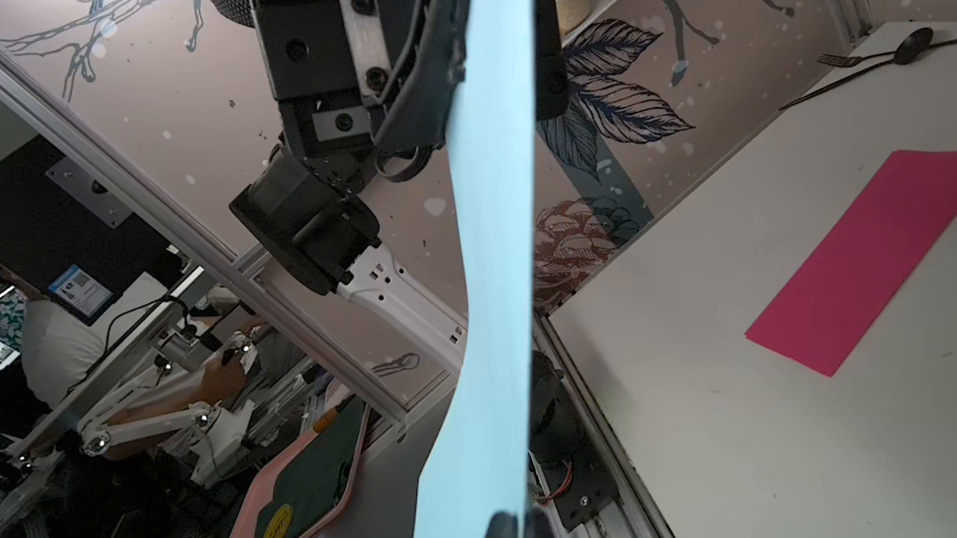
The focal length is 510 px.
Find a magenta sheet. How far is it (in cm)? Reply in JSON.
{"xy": [837, 294], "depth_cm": 54.9}
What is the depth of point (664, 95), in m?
0.861
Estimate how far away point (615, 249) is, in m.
0.932
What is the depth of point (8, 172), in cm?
71.5
